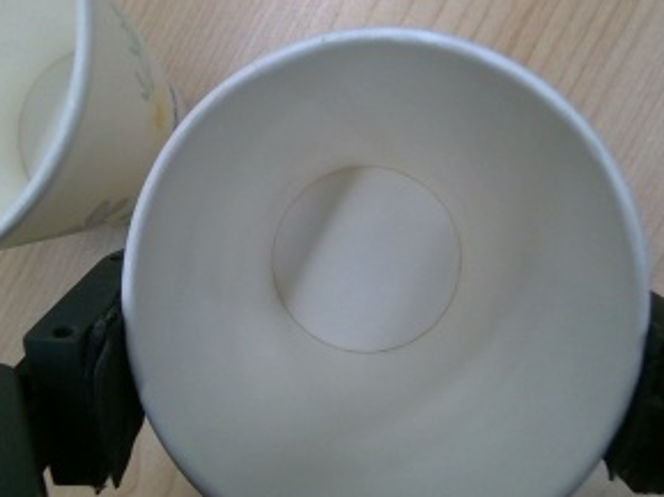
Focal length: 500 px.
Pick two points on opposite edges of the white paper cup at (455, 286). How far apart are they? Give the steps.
True size ≈ 7.4 cm
Edge pixels: (125, 286), (646, 286)
Size in pixels = 646 - 125 = 521 px
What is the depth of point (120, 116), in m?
0.090
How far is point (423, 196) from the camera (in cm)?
12.4
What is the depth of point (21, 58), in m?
0.142
